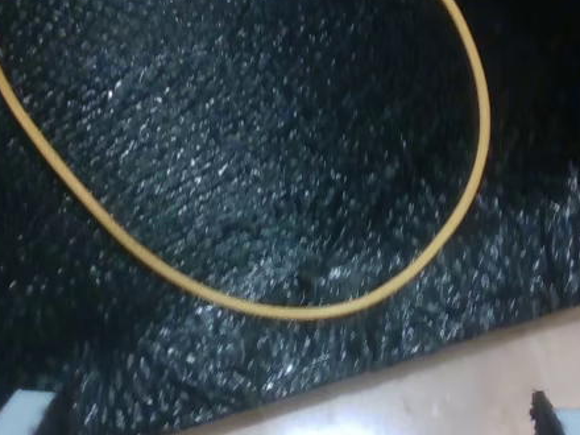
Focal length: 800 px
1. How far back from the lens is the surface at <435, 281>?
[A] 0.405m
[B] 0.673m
[A]
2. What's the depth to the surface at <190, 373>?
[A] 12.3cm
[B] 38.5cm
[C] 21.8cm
[B]
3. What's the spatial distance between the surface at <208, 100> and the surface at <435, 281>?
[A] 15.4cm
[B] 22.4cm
[A]
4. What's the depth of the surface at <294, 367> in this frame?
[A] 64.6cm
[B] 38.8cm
[B]
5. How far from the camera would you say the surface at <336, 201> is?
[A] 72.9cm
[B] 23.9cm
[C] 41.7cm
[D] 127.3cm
[C]
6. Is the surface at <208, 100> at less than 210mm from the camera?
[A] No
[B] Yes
[A]
